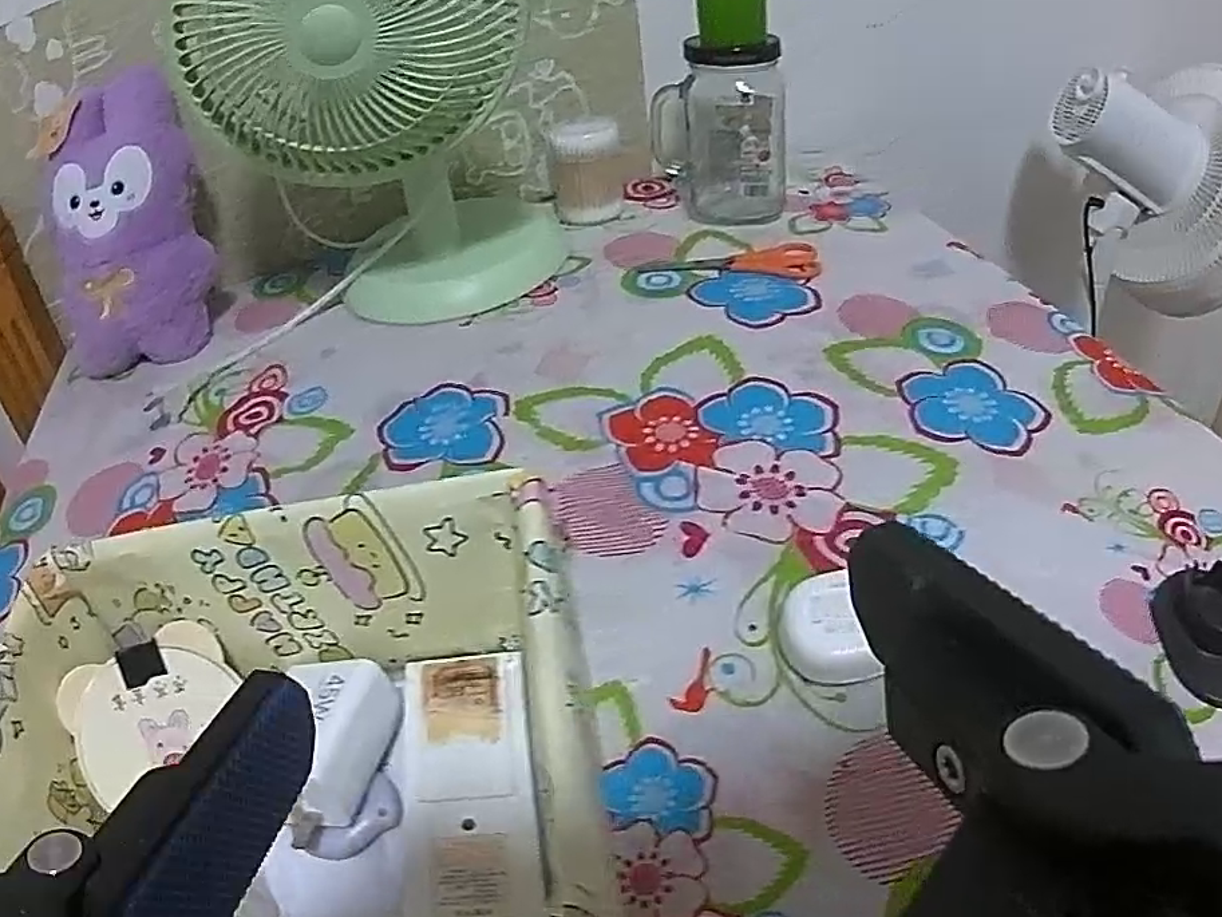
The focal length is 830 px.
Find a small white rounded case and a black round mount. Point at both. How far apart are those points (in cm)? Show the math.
Small white rounded case: at (822, 628), depth ≈ 29.8 cm
Black round mount: at (1217, 628), depth ≈ 27.2 cm
Offset in the image plane ≈ 16.7 cm
Depth offset = 29.8 − 27.2 = 2.6 cm
Total distance = √(offset in the image plane² + depth offset²) = √(16.7² + 2.6²) = 16.9 cm
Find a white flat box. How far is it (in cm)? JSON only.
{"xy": [471, 771], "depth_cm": 24.9}
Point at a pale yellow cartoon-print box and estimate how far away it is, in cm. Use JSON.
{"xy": [441, 554], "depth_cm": 26.7}
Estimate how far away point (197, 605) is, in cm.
26.2
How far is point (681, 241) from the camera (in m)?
0.602
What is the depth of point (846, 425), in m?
0.416
